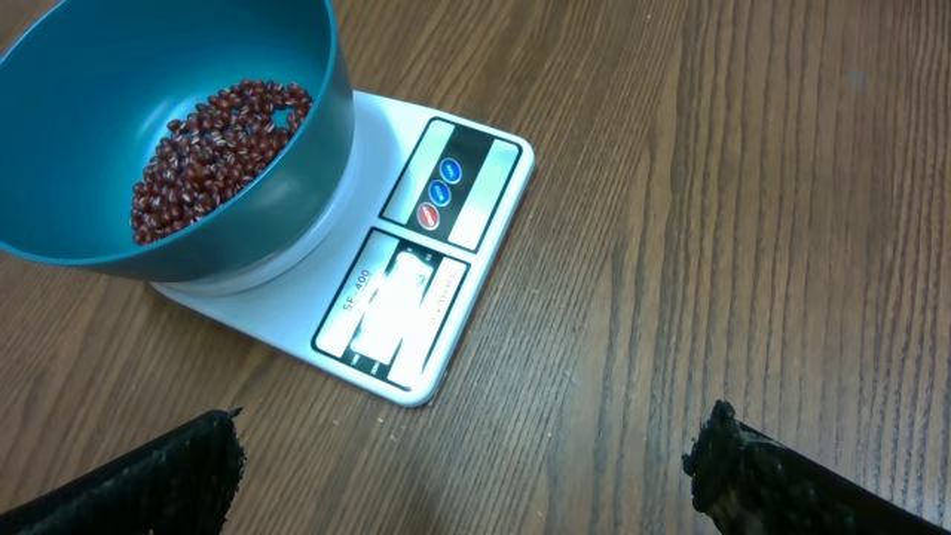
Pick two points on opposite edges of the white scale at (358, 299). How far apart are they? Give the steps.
True size ≈ 15.0 cm
Edges: (289, 352), (401, 101)
Size in pixels = √((401 − 289)² + (352 − 101)²) = 275 px
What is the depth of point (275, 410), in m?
0.242
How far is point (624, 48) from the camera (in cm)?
29.7
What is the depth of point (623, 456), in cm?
21.0
